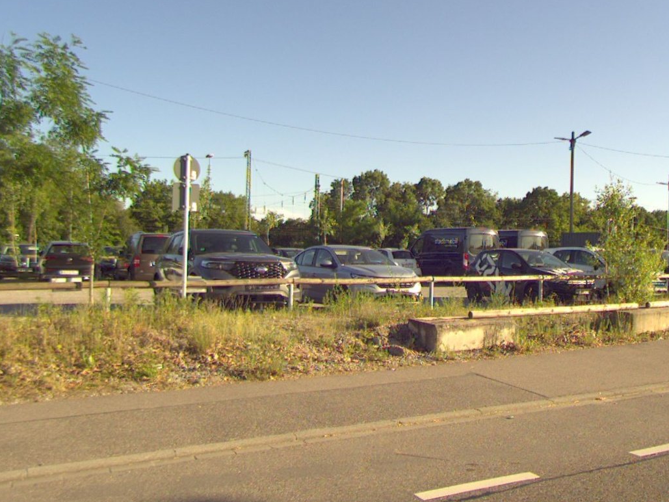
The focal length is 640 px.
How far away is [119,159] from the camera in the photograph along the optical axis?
9.52 m

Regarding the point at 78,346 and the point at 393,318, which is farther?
the point at 393,318

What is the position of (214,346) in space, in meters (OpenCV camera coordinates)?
(-1.54, 1.18, 8.50)

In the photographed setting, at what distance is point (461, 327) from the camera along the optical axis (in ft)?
31.1

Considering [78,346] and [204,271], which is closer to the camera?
[78,346]

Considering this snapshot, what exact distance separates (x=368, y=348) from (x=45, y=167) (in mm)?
4931

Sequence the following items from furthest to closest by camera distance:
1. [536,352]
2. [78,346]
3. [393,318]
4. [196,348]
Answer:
[393,318]
[536,352]
[196,348]
[78,346]

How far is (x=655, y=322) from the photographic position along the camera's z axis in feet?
36.4

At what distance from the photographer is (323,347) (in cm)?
891

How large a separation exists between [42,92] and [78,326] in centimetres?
329

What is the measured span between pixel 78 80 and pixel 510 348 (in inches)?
290

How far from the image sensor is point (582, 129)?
36470 millimetres

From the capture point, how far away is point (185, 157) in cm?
1034

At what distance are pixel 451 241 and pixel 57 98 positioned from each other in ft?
64.5

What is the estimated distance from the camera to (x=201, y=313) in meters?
9.03

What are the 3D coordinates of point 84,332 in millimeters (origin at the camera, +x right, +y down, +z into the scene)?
(-3027, 961, 8186)

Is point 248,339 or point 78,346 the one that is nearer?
point 78,346

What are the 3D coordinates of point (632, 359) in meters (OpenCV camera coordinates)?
(4.14, 1.46, 8.56)

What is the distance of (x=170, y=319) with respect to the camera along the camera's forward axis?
8.88 m

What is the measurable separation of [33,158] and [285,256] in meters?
4.91

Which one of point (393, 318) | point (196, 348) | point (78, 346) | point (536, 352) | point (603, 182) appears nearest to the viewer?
point (78, 346)

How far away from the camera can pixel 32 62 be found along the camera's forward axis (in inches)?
359

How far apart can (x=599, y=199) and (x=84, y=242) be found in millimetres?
11827
